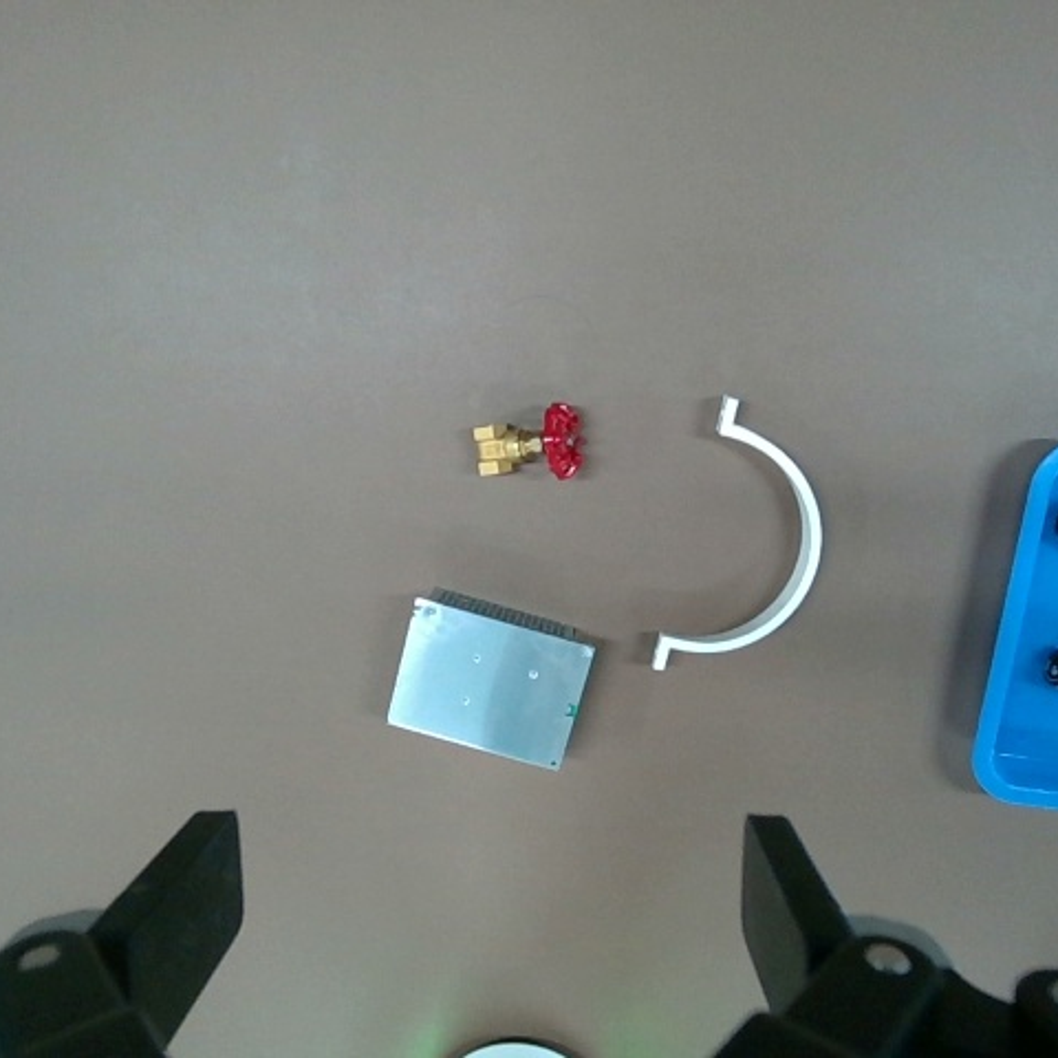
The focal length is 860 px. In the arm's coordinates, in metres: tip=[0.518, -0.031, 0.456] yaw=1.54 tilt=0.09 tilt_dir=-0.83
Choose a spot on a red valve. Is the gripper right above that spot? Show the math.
Red valve: at (565, 439)
Going straight down, the gripper lands at: (571, 528)
Error right in the picture ≈ -0.002 m
Error up in the picture ≈ 0.066 m
Picture right, in the arm's axes = (cos(yaw), sin(yaw)) = (cos(1.54), sin(1.54)) = (0.031, 1.000)
Picture up, in the arm's axes = (-sin(yaw), cos(yaw)) = (-1.000, 0.031)
Move = error right * picture right + error up * picture up = -0.002 * (0.031, 1.000) + 0.066 * (-1.000, 0.031) = (-0.066, 0.000) m
Target = tip + move = (0.518, -0.031) + (-0.066, 0.000) = (0.452, -0.031) m
Length of the move = sqrt((-0.066)^2 + 0.000^2) = 0.066 m
Lined up (within 0.02 m)? 0.066 >= 0.02, so no
